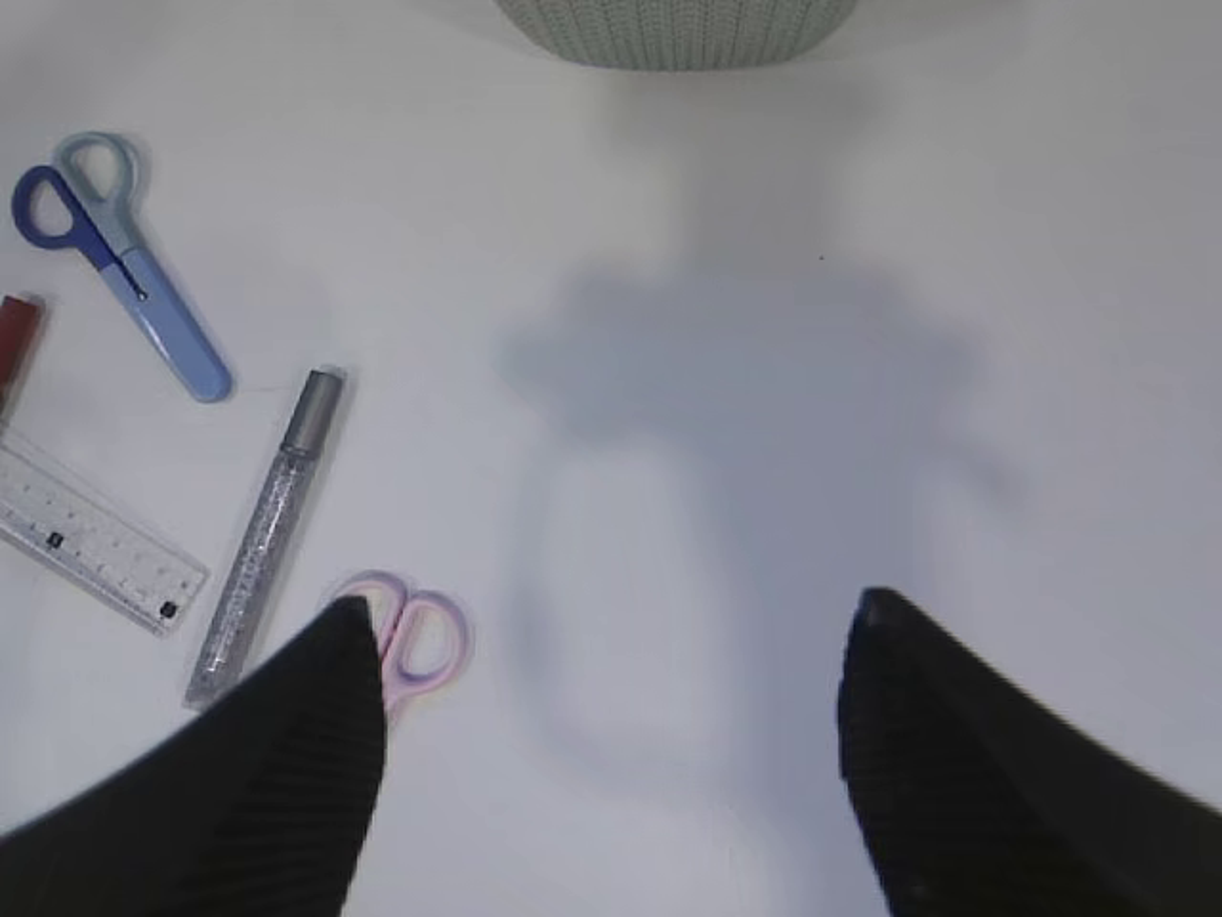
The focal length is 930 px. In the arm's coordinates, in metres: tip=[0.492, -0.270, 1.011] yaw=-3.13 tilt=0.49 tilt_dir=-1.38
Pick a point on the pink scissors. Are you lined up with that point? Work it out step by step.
Pink scissors: pixel (401, 612)
Where the gripper would land: (653, 525)
Gap right in the picture ~ -0.092 m
Gap up in the picture ~ -0.032 m
Picture right, in the arm's axes = (cos(yaw), sin(yaw)) = (cos(-3.13), sin(-3.13)) = (-1.000, -0.012)
Picture up, in the arm's axes = (-sin(yaw), cos(yaw)) = (0.012, -1.000)
Move = gap right * picture right + gap up * picture up = -0.092 * (-1.000, -0.012) + (-0.032) * (0.012, -1.000) = (0.092, 0.033) m
Target = tip + move = (0.492, -0.270) + (0.092, 0.033) = (0.584, -0.237) m
Length of the move = sqrt(0.092**2 + 0.033**2) = 0.098 m
Lined up (within 0.02 m)? 0.098 >= 0.02, so no
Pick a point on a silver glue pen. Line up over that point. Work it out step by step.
Silver glue pen: pixel (277, 511)
Where the gripper would land: (653, 525)
Gap right in the picture ~ -0.138 m
Gap up in the picture ~ 0.006 m
Picture right, in the arm's axes = (cos(yaw), sin(yaw)) = (cos(-3.13), sin(-3.13)) = (-1.000, -0.012)
Picture up, in the arm's axes = (-sin(yaw), cos(yaw)) = (0.012, -1.000)
Move = gap right * picture right + gap up * picture up = -0.138 * (-1.000, -0.012) + 0.006 * (0.012, -1.000) = (0.138, -0.004) m
Target = tip + move = (0.492, -0.270) + (0.138, -0.004) = (0.630, -0.274) m
Length of the move = sqrt(0.138**2 + (-0.004)**2) = 0.138 m
Lined up before the move (within 0.02 m)? 0.138 >= 0.02, so no
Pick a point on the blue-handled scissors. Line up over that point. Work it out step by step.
Blue-handled scissors: pixel (104, 234)
Where the gripper would land: (653, 525)
Gap right in the picture ~ -0.214 m
Gap up in the picture ~ 0.113 m
Picture right, in the arm's axes = (cos(yaw), sin(yaw)) = (cos(-3.13), sin(-3.13)) = (-1.000, -0.012)
Picture up, in the arm's axes = (-sin(yaw), cos(yaw)) = (0.012, -1.000)
Move = gap right * picture right + gap up * picture up = -0.214 * (-1.000, -0.012) + 0.113 * (0.012, -1.000) = (0.215, -0.110) m
Target = tip + move = (0.492, -0.270) + (0.215, -0.110) = (0.707, -0.380) m
Length of the move = sqrt(0.215**2 + (-0.110)**2) = 0.242 m
Lined up before the move (within 0.02 m)? 0.242 >= 0.02, so no
